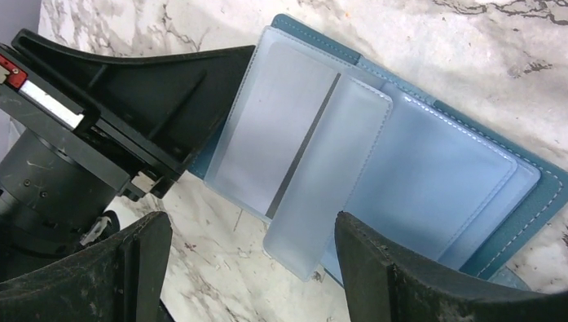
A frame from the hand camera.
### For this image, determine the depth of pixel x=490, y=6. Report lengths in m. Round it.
Depth: 0.14 meters.

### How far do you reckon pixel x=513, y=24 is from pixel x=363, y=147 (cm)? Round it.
~7 centimeters

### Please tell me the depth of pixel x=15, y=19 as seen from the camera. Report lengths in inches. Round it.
The camera is 18 inches from pixel x=15, y=19.

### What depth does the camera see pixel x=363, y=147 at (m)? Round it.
0.14 meters, roughly.

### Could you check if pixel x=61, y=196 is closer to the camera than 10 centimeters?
No

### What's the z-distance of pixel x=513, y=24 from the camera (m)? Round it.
It's roughly 0.14 meters from the lens.

